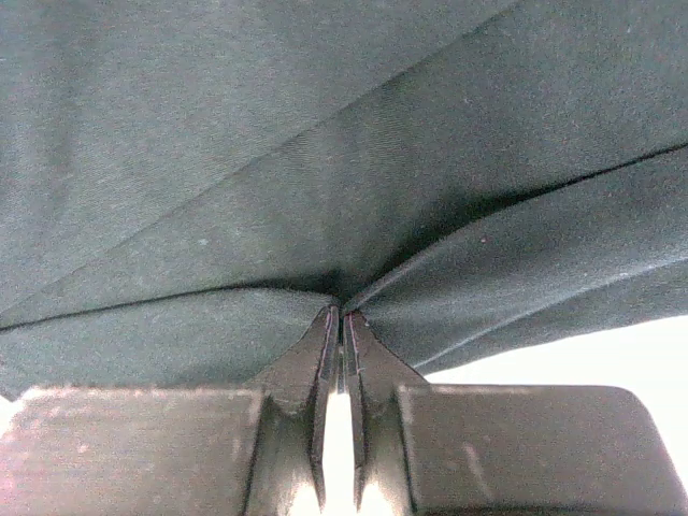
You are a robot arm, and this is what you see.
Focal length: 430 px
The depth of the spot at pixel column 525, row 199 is 15 cm.
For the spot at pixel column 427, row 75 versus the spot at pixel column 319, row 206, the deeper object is the spot at pixel column 319, row 206.
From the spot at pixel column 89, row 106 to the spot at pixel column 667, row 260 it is 21 cm.
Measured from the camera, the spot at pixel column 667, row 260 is 14 cm away.
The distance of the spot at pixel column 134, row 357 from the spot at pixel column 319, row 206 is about 15 cm.
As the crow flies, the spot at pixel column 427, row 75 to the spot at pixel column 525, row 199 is 6 cm.
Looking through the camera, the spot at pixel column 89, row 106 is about 14 cm away.
